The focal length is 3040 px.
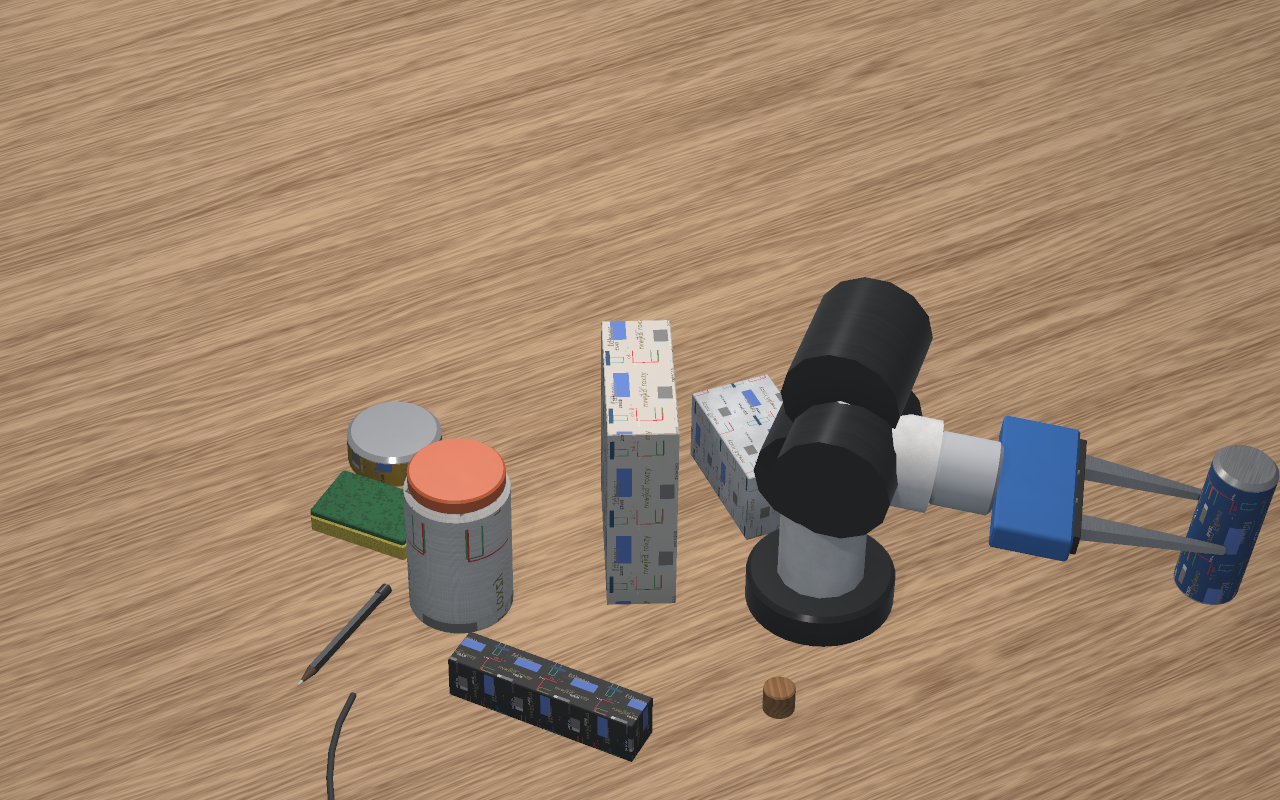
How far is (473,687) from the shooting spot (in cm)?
249.6

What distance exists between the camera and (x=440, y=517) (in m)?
2.484

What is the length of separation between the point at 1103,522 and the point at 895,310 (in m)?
0.235

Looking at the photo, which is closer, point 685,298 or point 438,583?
point 438,583

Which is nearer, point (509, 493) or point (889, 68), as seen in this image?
point (509, 493)

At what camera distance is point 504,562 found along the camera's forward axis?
2.542 metres

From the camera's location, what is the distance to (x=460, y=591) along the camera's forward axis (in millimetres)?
2532

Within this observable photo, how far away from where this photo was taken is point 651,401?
2.509 metres

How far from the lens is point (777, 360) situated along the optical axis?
9.370 feet

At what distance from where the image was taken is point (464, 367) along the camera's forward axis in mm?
2844

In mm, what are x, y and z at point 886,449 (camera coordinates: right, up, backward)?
(193, -39, -2378)

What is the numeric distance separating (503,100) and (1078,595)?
909 mm

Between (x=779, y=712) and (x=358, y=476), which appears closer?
(x=779, y=712)

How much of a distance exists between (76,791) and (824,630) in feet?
2.061

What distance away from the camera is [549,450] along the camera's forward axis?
2.754m

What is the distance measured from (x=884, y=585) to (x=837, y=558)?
6.3cm

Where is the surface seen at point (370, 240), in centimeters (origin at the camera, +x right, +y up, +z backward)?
(-26.6, 15.7, -299.4)

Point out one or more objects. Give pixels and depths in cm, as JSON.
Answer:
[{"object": "box", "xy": [639, 461], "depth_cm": 249.6}]
